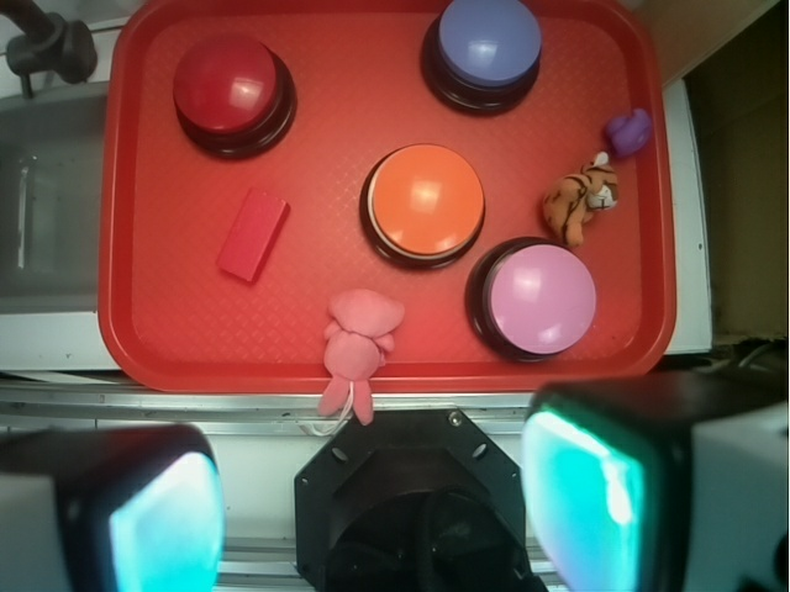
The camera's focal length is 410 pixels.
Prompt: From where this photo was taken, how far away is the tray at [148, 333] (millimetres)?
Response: Estimated at 284 mm.

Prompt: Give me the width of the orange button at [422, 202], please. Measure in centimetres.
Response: It measures about 7.8 cm.

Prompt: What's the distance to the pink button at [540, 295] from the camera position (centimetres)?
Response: It's 25.7 cm away.

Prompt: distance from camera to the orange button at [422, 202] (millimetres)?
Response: Close to 257 mm.

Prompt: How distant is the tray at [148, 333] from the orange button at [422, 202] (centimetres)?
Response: Somewhere around 21.1 cm.

